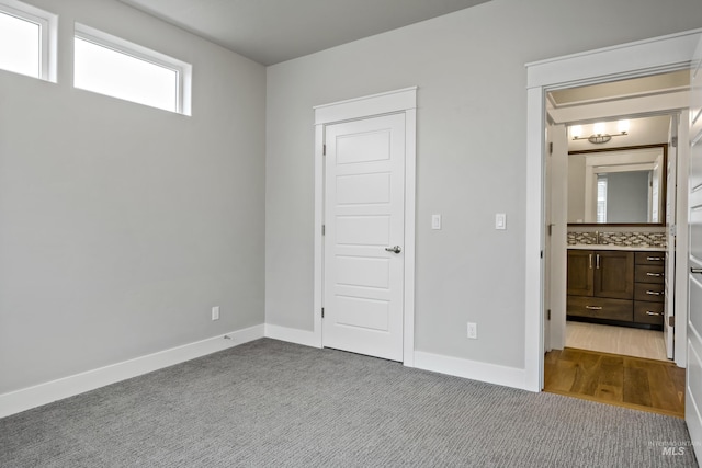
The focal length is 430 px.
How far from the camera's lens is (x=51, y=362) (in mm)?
2736

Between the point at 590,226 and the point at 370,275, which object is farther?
the point at 590,226

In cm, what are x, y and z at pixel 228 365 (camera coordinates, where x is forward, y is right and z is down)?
(344, -97, 104)

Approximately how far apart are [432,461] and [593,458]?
0.78 metres

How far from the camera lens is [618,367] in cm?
347

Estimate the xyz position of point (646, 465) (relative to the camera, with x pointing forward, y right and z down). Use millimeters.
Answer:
(2023, 1376, 1078)

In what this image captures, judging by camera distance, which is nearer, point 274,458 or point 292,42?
point 274,458

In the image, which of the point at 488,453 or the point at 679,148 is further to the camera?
the point at 679,148

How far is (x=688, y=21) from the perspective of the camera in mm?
2484

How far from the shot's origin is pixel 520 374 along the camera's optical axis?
2980 mm

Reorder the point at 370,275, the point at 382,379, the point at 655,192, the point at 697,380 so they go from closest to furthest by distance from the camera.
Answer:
the point at 697,380
the point at 382,379
the point at 370,275
the point at 655,192

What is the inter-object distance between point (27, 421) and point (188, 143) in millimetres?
2193

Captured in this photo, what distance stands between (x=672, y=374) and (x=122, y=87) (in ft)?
15.3

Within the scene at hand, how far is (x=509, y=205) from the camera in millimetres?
3031

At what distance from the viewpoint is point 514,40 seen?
300cm

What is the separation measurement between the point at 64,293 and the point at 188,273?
0.95m

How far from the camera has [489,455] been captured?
209 cm

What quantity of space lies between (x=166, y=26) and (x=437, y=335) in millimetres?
3196

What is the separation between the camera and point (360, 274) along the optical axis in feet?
12.4

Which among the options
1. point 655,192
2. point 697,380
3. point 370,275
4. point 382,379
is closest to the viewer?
point 697,380

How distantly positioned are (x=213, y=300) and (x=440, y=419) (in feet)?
7.33

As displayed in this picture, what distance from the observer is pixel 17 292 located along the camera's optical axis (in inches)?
102

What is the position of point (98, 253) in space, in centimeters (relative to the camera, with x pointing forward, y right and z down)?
(297, -173, 14)
